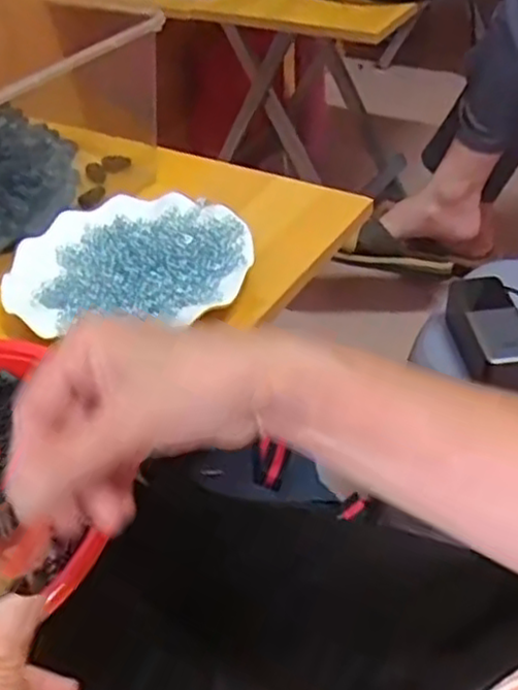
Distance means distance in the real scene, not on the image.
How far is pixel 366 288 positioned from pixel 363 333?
3.45 inches

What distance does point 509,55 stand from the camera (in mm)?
1108

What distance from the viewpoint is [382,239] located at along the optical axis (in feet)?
3.917

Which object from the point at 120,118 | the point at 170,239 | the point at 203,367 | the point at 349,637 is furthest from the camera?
the point at 120,118

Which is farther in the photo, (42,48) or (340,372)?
(42,48)

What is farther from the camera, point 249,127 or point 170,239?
point 249,127

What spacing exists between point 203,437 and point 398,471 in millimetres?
87

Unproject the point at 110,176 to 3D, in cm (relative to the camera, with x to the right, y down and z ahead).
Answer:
(-14.2, -16.1, 70.3)

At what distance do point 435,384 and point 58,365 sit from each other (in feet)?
0.539

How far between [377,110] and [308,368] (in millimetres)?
1803

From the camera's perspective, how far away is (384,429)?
1.051 feet

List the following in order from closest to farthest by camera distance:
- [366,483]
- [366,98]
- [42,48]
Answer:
[366,483]
[42,48]
[366,98]

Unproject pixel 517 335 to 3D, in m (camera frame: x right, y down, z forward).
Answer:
(0.250, -0.009, 0.738)

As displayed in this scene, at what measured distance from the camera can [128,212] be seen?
615 millimetres

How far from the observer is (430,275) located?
1.321m

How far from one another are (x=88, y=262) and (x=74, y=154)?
0.202 metres

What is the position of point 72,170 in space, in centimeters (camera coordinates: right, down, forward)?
(-17.8, -16.7, 69.8)

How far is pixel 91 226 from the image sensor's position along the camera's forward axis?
609 mm

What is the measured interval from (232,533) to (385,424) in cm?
23.3

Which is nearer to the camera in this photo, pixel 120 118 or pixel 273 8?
pixel 120 118

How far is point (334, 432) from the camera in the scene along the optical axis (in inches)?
12.75

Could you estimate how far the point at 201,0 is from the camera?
3.632 ft

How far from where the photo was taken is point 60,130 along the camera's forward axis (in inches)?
30.13
